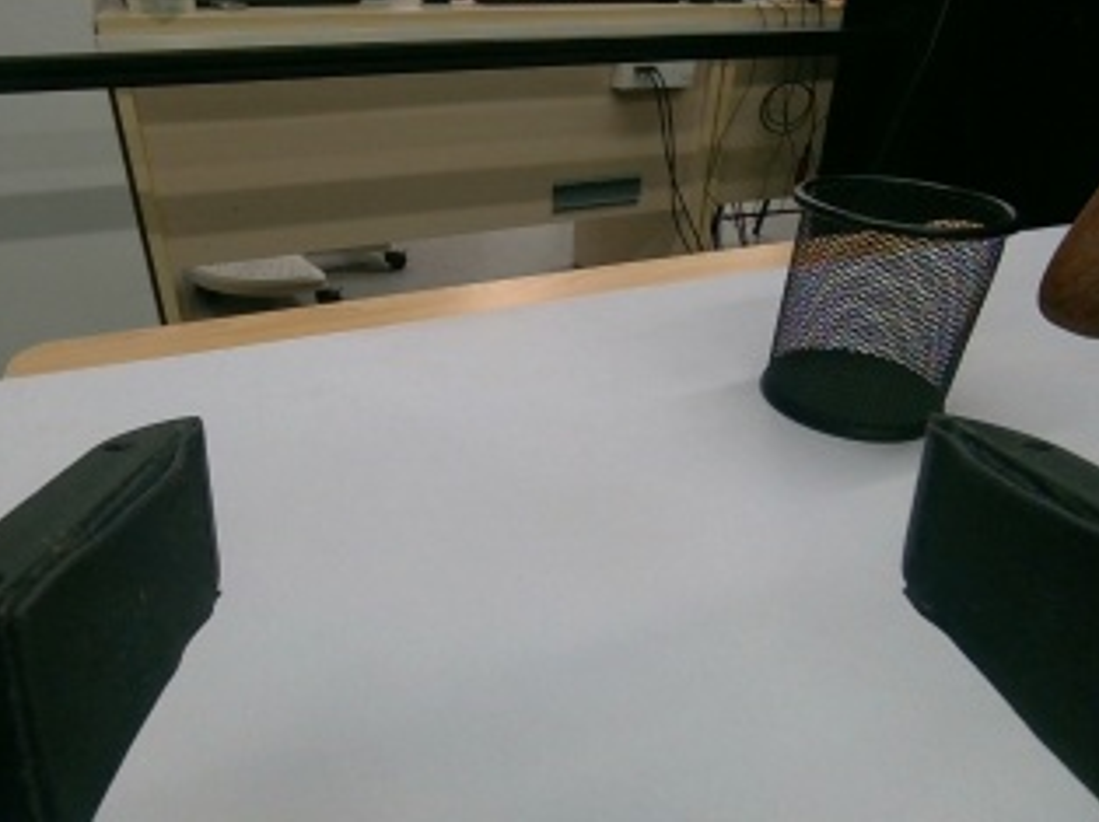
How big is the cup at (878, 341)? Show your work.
True span ≈ 12.6 cm
Opposite edges: (859, 439), (911, 179)
Apparent span = √((911 − 859)² + (439 − 179)²) = 265 px
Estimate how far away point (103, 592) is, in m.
0.070
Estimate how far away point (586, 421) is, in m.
0.353
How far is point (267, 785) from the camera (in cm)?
19.5
